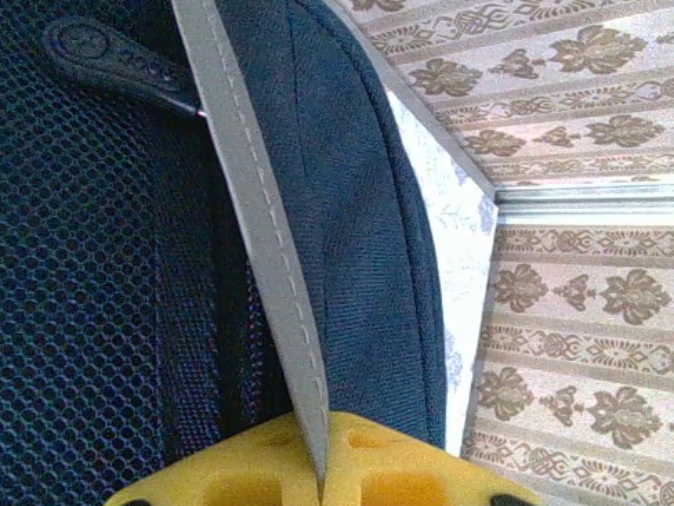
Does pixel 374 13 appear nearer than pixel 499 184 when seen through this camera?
Yes

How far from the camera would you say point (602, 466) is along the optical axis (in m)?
0.62

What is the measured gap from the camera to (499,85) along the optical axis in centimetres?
53.1

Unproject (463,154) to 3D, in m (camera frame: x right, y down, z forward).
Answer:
(0.149, -0.117, 0.641)

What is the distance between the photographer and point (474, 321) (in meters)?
0.68

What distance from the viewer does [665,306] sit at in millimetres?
640

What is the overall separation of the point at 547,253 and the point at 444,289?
0.706 feet

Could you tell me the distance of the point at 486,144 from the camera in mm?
652

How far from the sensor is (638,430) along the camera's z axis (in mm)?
616

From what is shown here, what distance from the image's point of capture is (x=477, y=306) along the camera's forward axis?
678 millimetres

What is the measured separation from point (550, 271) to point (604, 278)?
0.07 meters

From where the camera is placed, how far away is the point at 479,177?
687mm

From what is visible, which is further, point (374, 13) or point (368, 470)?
point (374, 13)

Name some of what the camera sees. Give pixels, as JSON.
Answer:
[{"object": "grey strap", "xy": [250, 184]}]

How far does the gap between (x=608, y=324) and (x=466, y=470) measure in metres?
0.68

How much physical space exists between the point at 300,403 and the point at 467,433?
2.298ft

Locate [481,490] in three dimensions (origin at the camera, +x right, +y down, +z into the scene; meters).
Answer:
(0.017, 0.029, 0.067)

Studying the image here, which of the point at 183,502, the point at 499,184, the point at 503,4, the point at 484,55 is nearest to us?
the point at 183,502
